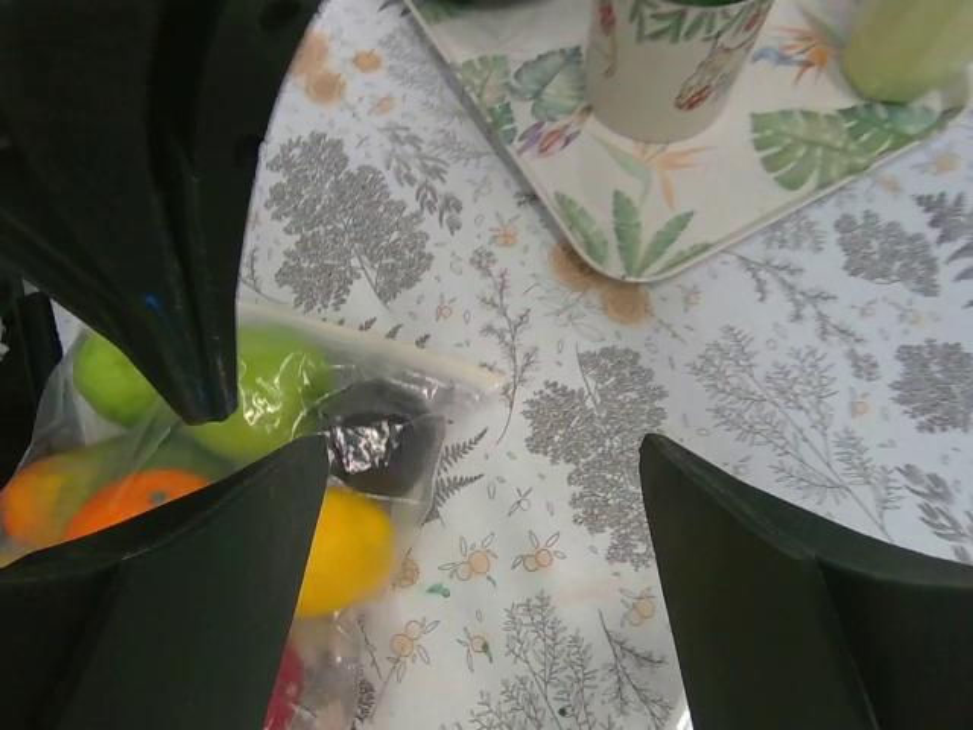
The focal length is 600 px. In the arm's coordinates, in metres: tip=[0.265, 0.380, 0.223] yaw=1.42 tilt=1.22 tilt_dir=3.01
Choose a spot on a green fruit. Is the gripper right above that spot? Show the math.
Green fruit: at (119, 394)
Going straight down, the gripper lands at: (504, 528)
Error right in the picture ~ -0.209 m
Error up in the picture ~ 0.066 m
Picture right, in the arm's axes = (cos(yaw), sin(yaw)) = (cos(1.42), sin(1.42)) = (0.150, 0.989)
Picture up, in the arm's axes = (-sin(yaw), cos(yaw)) = (-0.989, 0.150)
Move = error right * picture right + error up * picture up = -0.209 * (0.150, 0.989) + 0.066 * (-0.989, 0.150) = (-0.097, -0.197) m
Goal = tip + move = (0.265, 0.380) + (-0.097, -0.197) = (0.168, 0.183) m
Length of the move = sqrt((-0.097)**2 + (-0.197)**2) = 0.220 m
Lined up (within 0.02 m)? 0.220 >= 0.02, so no
